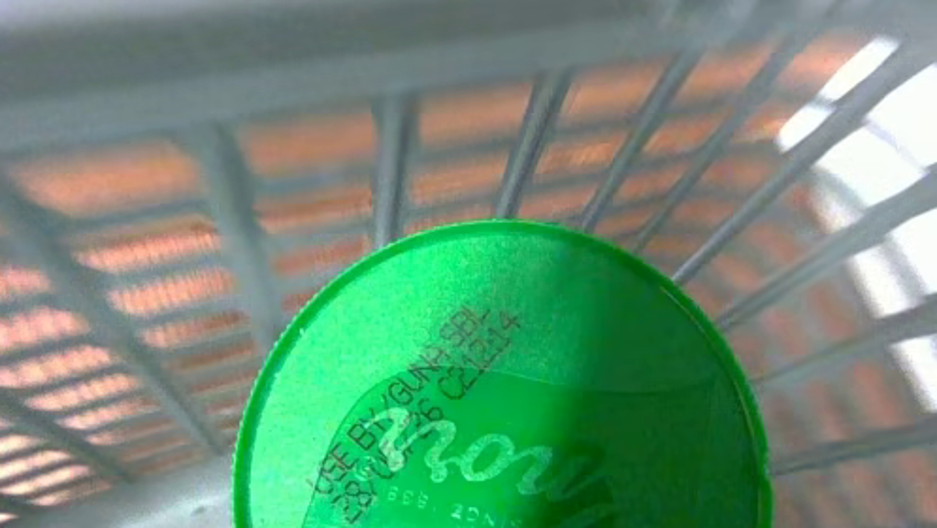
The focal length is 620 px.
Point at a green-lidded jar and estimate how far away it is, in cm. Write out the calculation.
Pixel: (502, 493)
Edges: (238, 445), (764, 445)
Size in pixels = 764 - 238 = 526 px
Actual size ≈ 6.4 cm
Depth = focal length × actual size / size in pixels = 620 × 6.4 / 526 = 7.5 cm
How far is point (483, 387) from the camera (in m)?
0.076
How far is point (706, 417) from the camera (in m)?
0.076
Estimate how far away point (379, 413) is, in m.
0.075
